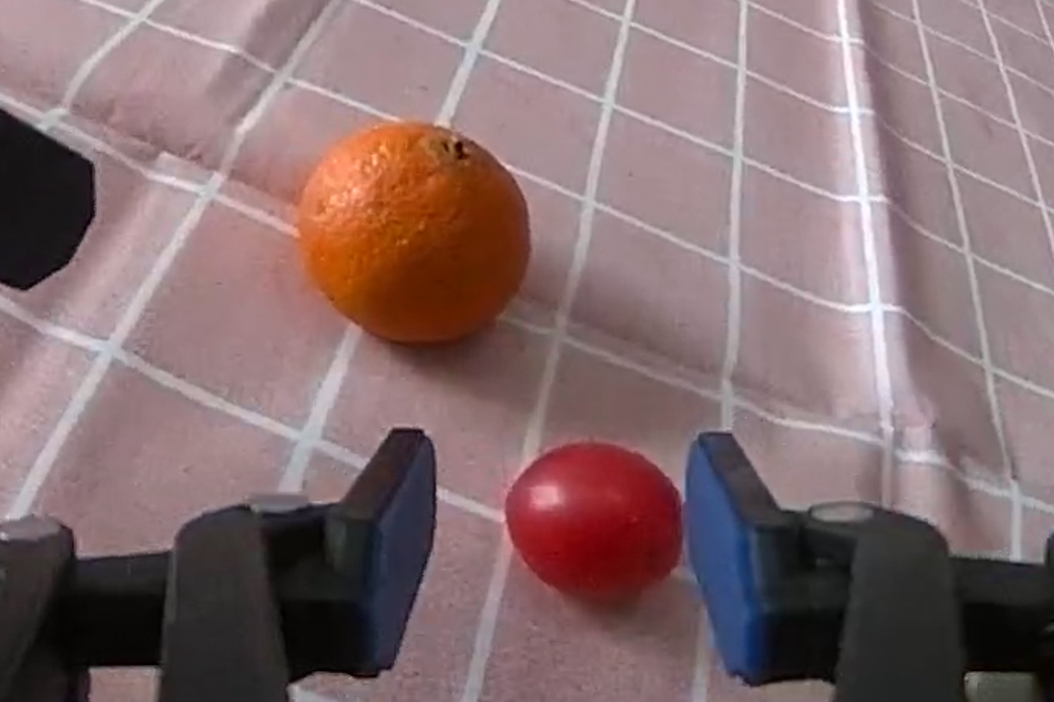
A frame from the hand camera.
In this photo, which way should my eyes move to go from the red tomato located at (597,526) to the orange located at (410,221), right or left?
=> left
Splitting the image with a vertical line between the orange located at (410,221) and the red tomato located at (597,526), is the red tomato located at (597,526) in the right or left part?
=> right
